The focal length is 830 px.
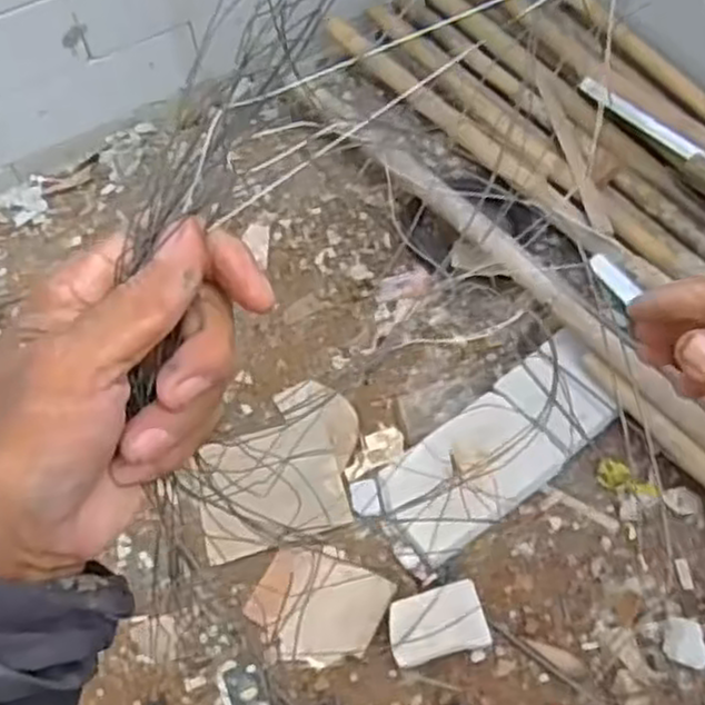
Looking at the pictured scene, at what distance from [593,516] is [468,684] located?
0.395 m

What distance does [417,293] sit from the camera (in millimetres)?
1842

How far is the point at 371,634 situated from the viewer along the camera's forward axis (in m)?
1.483

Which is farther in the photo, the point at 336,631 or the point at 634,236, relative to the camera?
the point at 634,236

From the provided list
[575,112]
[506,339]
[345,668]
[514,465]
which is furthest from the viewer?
[575,112]

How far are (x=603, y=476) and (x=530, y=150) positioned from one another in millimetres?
754

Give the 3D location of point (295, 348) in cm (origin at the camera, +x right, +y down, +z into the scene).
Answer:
(-12.4, -0.8, 179.7)

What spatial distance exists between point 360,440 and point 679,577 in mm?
645

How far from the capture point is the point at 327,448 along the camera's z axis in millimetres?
1661

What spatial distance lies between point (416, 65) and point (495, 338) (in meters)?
0.801

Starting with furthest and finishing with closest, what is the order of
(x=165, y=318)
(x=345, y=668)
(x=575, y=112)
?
(x=575, y=112) > (x=345, y=668) > (x=165, y=318)

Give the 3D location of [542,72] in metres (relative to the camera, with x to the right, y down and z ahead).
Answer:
(0.472, -0.696, 2.065)

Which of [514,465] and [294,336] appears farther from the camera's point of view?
[294,336]

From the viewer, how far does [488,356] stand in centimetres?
176.5

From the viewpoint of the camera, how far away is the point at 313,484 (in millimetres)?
1628

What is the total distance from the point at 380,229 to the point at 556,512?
770mm

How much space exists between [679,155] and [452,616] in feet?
3.546

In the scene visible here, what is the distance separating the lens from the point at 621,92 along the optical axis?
193.0cm

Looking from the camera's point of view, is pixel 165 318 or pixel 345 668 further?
pixel 345 668

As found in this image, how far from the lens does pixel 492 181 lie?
196.8 cm

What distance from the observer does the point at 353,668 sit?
1.462 metres

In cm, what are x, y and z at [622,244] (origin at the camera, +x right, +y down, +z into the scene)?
(57.9, -23.3, 178.0)

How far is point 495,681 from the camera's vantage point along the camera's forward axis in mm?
1439
